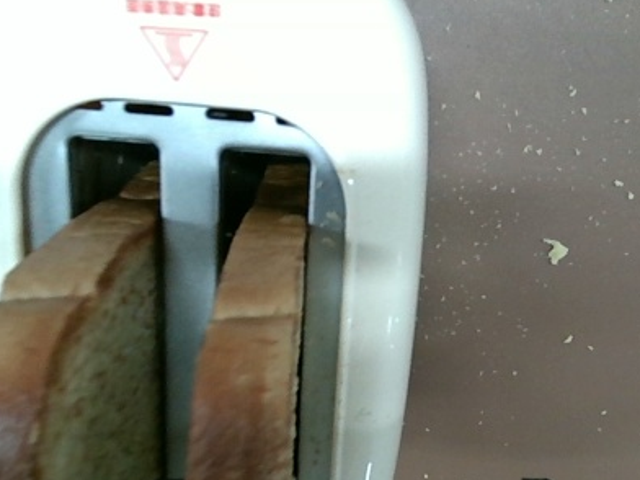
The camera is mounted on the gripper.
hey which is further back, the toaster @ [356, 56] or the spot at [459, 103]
The spot at [459, 103].

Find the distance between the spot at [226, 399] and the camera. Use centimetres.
11.9 centimetres.

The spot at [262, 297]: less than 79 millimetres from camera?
No.

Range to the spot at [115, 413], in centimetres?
16.3 centimetres.

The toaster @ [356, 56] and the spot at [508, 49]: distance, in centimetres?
17.4 centimetres.

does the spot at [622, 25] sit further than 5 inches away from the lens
Yes.

